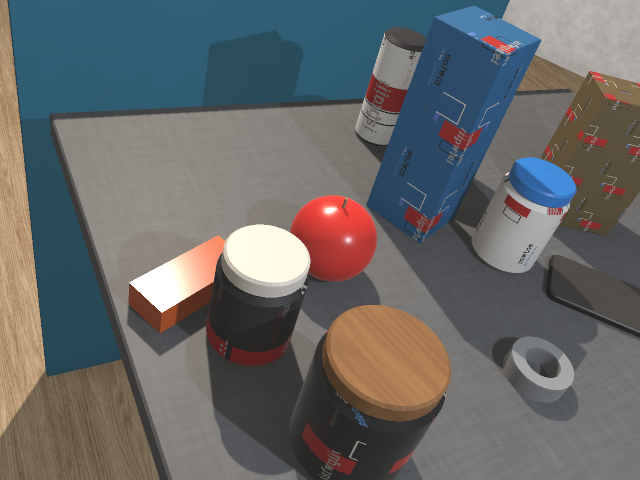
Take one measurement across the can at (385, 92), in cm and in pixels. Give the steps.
True size ≈ 13.8 cm
Endpoints: (369, 143), (407, 29)
Size in the image = sqrt((407 - 369)^2 + (143 - 29)^2) = 120 px
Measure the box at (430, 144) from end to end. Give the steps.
True size ≈ 22.2 cm
Endpoints: (392, 223), (494, 16)
Size in the image = sqrt((494 - 392)^2 + (223 - 16)^2) = 231 px
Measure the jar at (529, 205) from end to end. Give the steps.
True size ≈ 11.7 cm
Endpoints: (495, 268), (552, 164)
Size in the image = sqrt((552 - 495)^2 + (268 - 164)^2) = 119 px
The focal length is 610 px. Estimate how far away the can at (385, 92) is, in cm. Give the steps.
Distance from the camera = focal length * true size / size in the image = 610 * 13.8 / 120 = 70.2 cm
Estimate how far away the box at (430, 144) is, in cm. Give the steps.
Distance from the camera = focal length * true size / size in the image = 610 * 22.2 / 231 = 58.6 cm
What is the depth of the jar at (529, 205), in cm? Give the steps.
Distance from the camera = focal length * true size / size in the image = 610 * 11.7 / 119 = 60.0 cm
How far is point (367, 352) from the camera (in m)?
0.376
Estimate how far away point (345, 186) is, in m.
0.683
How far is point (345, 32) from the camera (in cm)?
102.3
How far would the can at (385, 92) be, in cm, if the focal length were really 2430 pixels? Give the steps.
Distance from the camera = focal length * true size / size in the image = 2430 * 13.8 / 120 = 279.4 cm
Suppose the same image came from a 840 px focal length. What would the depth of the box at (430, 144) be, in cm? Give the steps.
Distance from the camera = focal length * true size / size in the image = 840 * 22.2 / 231 = 80.7 cm
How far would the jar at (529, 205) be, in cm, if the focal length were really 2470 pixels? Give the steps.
Distance from the camera = focal length * true size / size in the image = 2470 * 11.7 / 119 = 242.8 cm
